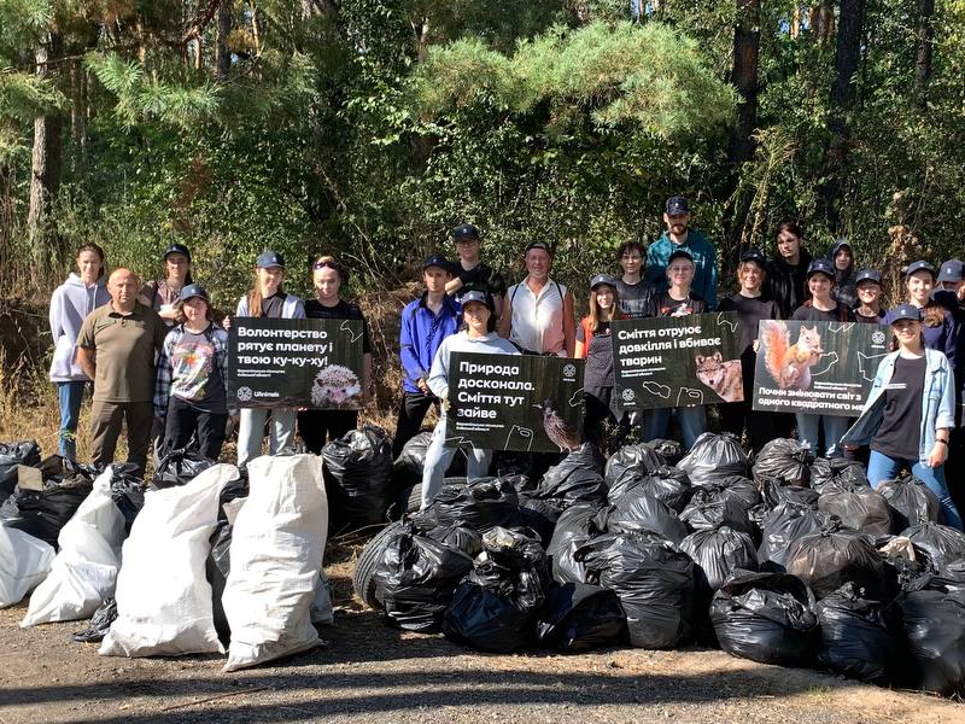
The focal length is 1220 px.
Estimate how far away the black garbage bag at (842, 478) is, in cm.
800.0
